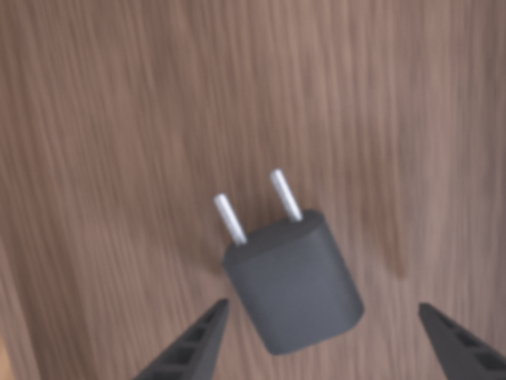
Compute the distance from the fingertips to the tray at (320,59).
7.9 centimetres
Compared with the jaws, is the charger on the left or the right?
left
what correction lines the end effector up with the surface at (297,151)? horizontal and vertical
0.9 centimetres left and 4.9 centimetres up
